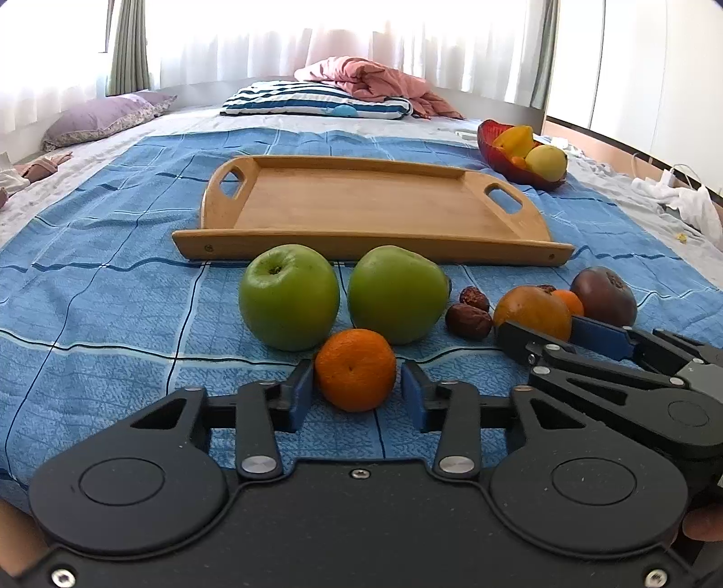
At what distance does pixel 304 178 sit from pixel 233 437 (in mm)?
359

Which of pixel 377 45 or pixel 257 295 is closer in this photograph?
pixel 257 295

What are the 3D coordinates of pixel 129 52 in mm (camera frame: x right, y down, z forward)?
(-1104, -1116, 1034)

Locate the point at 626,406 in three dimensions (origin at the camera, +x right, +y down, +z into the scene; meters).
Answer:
(0.088, 0.040, 0.079)

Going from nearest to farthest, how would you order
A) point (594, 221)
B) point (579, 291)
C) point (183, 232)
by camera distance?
point (579, 291)
point (183, 232)
point (594, 221)

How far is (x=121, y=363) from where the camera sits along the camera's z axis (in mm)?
157

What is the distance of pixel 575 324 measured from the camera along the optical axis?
0.605 feet

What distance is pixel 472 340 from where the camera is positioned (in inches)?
8.04

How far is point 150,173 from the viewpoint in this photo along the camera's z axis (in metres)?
0.41

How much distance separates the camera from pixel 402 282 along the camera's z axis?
0.18 meters

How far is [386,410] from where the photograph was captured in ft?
0.52

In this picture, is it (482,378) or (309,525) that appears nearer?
(309,525)

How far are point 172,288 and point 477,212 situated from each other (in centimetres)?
33.9

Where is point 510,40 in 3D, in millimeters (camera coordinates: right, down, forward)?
(857, -1390, 1402)

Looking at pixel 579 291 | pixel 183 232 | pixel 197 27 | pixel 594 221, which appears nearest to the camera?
pixel 579 291

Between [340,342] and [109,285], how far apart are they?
0.20 m

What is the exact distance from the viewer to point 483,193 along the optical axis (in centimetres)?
43.0

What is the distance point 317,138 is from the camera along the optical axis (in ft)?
2.11

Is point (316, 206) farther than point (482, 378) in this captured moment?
Yes

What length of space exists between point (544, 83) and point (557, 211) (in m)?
1.68

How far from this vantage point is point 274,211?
0.33 meters

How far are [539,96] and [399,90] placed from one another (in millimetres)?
1075

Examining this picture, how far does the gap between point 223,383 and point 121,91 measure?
1.74 metres
